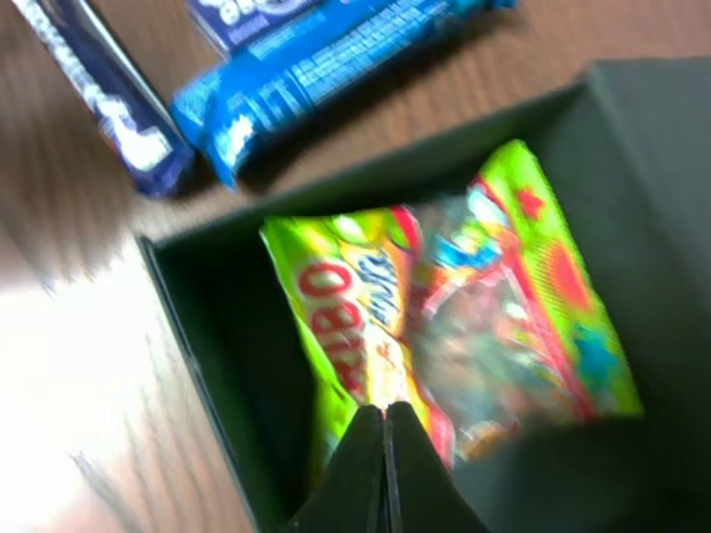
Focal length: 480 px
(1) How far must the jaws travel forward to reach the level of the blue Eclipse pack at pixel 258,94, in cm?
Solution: Roughly 15.4 centimetres.
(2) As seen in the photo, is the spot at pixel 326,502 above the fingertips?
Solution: No.
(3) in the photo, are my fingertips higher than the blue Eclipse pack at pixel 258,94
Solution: No.
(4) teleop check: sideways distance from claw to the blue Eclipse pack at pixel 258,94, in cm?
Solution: It comes to 5.4 centimetres to the left.
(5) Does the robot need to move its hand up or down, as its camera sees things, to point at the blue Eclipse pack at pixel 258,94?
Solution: The answer is up.
